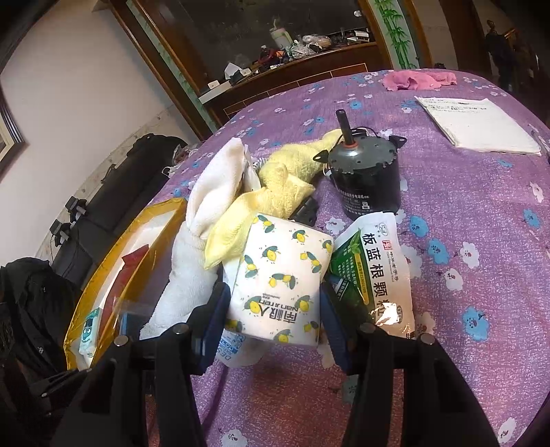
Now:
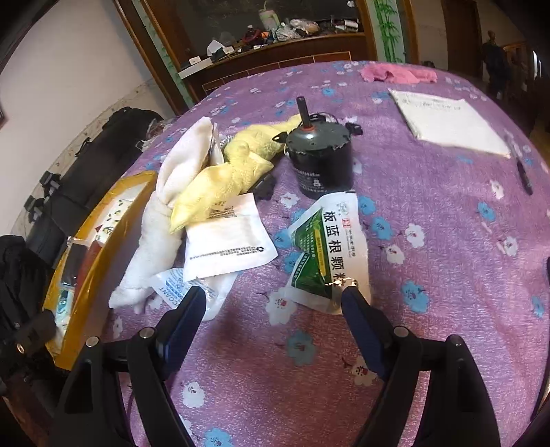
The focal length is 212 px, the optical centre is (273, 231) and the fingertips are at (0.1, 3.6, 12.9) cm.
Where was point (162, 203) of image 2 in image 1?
[193, 235]
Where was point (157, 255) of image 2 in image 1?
[190, 292]
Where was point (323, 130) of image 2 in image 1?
[366, 146]
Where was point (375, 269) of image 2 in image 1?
[434, 298]
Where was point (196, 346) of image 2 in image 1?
[238, 390]
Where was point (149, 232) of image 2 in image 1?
[181, 267]
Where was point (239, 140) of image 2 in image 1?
[274, 162]
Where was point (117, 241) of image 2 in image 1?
[146, 272]
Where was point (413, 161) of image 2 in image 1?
[456, 172]
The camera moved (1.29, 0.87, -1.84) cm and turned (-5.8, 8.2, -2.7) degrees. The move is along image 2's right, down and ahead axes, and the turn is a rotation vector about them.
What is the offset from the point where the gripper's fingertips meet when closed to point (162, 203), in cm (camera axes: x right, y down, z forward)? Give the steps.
In image 1: (193, 235)
Lens distortion: too large to triangulate
Estimated depth ≈ 16.7 cm
Right of the camera ≈ -9.8 cm
Down from the camera ≈ -2.4 cm
Offset = (right, down, depth) − fingertips = (-9.8, -2.4, 16.7) − (0.1, 3.6, 12.9) = (-9.9, -6.0, 3.8) cm
Would the fingertips close on that exact spot? no
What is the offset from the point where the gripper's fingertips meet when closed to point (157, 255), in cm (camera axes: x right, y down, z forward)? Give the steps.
In image 1: (190, 292)
Lens distortion: too large to triangulate
Estimated depth ≈ 16.4 cm
Right of the camera ≈ -10.2 cm
Down from the camera ≈ 2.1 cm
Offset = (right, down, depth) − fingertips = (-10.2, 2.1, 16.4) − (0.1, 3.6, 12.9) = (-10.3, -1.5, 3.5) cm
Would the fingertips close on that exact spot? no
